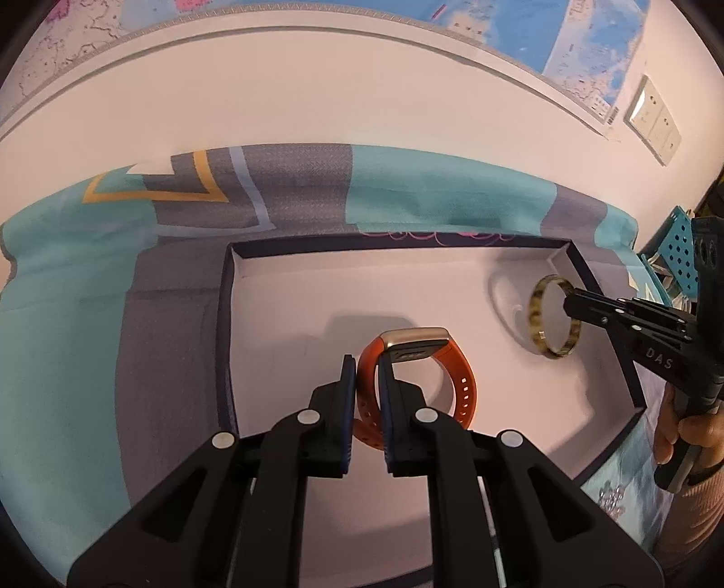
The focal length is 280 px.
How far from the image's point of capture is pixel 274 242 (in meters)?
0.152

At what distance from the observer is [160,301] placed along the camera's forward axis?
0.142 metres

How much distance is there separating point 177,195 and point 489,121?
0.901 ft

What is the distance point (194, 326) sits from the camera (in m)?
0.140

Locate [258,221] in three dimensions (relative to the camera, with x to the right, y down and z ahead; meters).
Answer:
(-0.089, -0.059, 0.217)

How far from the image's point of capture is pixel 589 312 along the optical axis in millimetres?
154

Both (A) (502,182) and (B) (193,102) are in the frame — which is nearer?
(B) (193,102)

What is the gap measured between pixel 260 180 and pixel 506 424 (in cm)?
24.1

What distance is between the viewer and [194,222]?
0.197m

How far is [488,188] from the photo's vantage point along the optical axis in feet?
0.796

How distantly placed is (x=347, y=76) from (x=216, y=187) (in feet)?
0.423

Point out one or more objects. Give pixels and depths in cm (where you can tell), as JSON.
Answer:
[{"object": "dark-rimmed box", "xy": [226, 317], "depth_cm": 12.5}, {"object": "orange wristband", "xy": [457, 376], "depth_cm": 14.2}, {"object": "bangle", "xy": [536, 312]}]

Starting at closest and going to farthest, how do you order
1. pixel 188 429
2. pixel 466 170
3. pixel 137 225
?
pixel 188 429, pixel 137 225, pixel 466 170

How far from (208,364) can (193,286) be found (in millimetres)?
54

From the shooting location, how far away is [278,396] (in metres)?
0.130

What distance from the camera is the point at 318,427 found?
74 mm

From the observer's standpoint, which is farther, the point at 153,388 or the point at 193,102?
the point at 193,102

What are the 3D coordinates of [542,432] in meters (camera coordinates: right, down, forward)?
(0.119, 0.094, 0.141)
